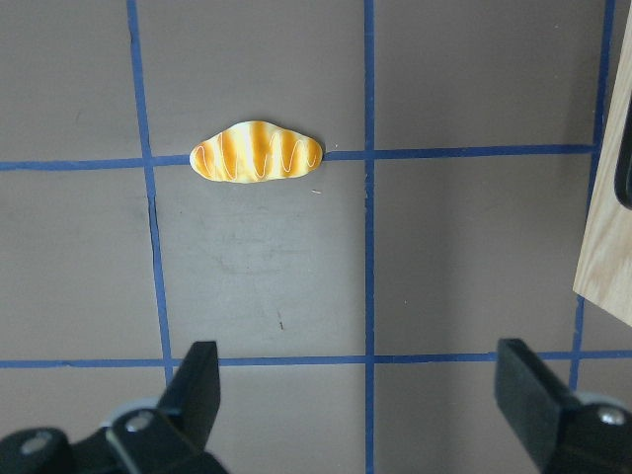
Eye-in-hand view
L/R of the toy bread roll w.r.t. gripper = left
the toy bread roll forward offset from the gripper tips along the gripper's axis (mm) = 326
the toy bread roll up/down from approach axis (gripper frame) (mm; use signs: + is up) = +55
